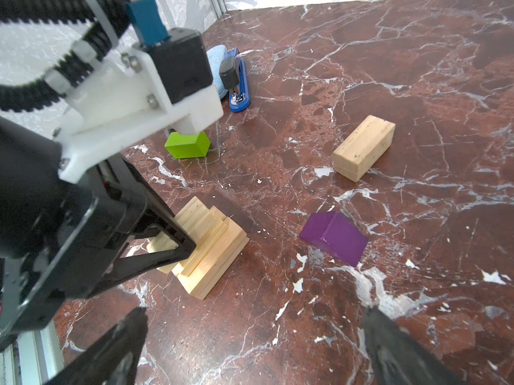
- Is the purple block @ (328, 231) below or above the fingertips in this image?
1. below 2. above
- 2
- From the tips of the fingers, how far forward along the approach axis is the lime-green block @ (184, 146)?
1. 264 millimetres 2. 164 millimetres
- 1
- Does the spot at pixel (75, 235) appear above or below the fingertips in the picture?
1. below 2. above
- 2
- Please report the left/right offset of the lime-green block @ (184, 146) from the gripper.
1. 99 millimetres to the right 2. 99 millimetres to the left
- 2
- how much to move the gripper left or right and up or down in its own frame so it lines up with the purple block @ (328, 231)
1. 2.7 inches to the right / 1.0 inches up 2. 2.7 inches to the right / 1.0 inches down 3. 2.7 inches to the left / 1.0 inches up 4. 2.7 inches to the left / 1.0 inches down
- 2
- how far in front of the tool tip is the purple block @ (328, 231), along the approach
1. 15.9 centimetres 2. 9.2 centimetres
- 2
